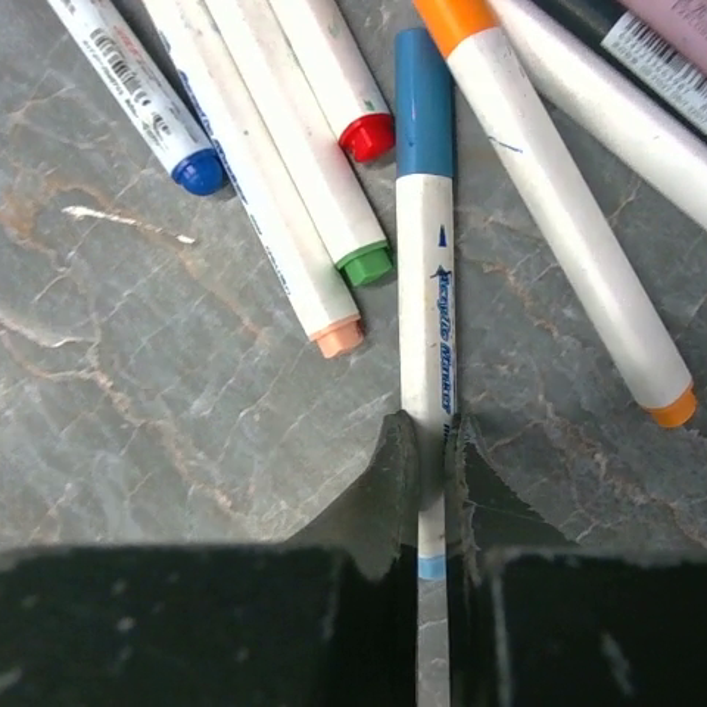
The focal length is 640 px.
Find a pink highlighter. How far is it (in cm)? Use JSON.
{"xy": [704, 30], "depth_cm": 12.8}
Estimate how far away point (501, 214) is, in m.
0.147
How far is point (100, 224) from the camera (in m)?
0.155
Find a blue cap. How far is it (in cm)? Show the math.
Position in the image: (421, 74)
Edge pixels: (396, 104), (452, 103)
Size in pixels = √((452 - 396)² + (104 - 103)²) = 56 px
Physical size ≈ 1.2 cm
Depth = focal length × physical size / size in pixels = 640 × 1.2 / 56 = 13.7 cm
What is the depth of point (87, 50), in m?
0.143
